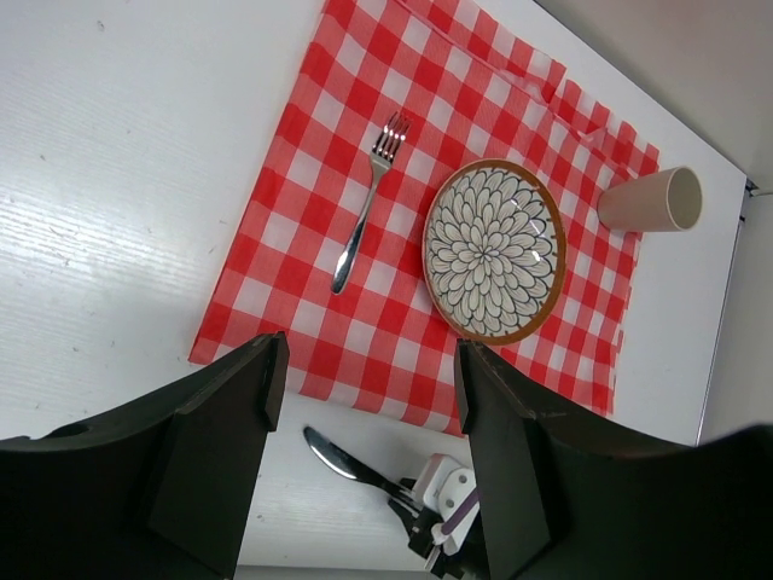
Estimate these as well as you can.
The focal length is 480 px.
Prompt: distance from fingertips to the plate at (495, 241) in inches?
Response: The plate lies roughly 17.1 in from the fingertips.

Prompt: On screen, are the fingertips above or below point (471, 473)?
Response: The fingertips appear above point (471, 473) in the 2D image.

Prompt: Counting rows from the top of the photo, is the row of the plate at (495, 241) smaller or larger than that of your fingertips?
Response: The row number is smaller for the plate at (495, 241).

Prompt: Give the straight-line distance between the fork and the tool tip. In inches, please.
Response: The Euclidean distance from the gripper fingertips to the fork is 15.1 in.

